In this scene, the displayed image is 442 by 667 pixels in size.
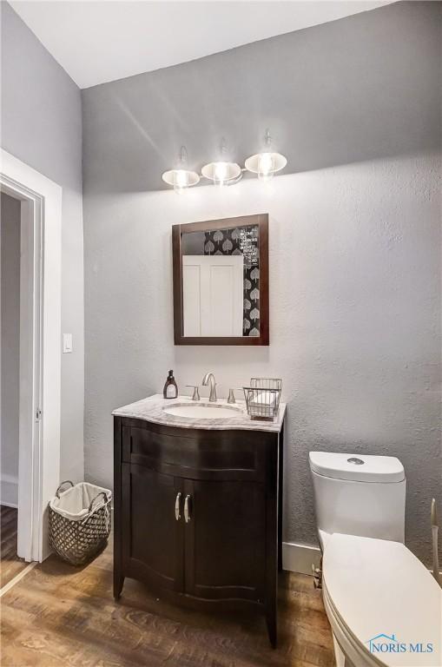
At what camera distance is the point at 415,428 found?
154 centimetres

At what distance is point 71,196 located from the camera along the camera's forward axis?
2.03 meters

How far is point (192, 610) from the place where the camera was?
145cm

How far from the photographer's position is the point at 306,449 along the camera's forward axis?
1.70m

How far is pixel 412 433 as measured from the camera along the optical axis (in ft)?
5.07

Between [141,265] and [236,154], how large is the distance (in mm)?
827

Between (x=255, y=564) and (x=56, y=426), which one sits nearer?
(x=255, y=564)

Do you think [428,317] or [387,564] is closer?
[387,564]

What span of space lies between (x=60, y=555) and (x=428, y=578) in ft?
5.60

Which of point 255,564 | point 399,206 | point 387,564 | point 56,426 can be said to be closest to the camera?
point 387,564

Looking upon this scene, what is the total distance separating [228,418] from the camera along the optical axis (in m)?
1.44

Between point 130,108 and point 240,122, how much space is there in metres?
0.73

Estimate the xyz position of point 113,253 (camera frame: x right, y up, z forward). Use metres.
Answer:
(-0.68, 0.50, 2.06)

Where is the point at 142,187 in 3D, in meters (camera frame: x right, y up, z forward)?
(-0.47, 0.89, 1.99)

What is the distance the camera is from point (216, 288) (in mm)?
1829

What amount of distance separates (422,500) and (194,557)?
107cm

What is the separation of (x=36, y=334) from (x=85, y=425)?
69 cm

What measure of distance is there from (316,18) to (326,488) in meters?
2.27

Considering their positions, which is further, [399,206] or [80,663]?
[399,206]

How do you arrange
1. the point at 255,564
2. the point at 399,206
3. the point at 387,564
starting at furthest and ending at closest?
the point at 399,206 → the point at 255,564 → the point at 387,564

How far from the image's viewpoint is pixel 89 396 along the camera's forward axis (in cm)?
212

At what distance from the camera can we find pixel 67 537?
66.5 inches

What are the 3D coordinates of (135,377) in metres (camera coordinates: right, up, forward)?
(-0.52, -0.27, 2.01)
